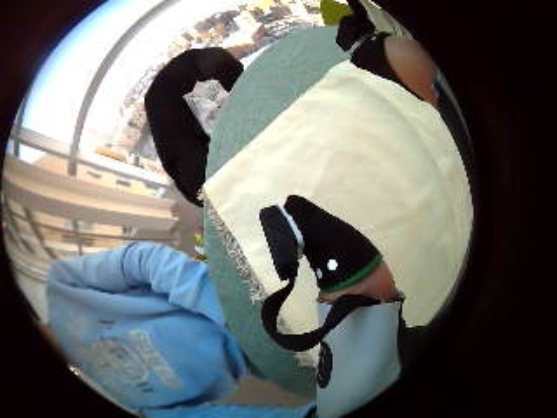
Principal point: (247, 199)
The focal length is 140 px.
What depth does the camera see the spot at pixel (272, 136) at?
16.4 centimeters
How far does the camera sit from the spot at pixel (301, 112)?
14.4 centimeters
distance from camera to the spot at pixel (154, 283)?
22.8 centimeters
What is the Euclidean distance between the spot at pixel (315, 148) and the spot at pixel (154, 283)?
38.0 centimeters
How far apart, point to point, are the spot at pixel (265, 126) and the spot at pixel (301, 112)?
6.1 centimeters
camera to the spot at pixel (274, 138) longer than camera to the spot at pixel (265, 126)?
no
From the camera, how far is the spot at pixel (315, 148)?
12.7 centimeters
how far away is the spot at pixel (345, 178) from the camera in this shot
10.8 centimeters
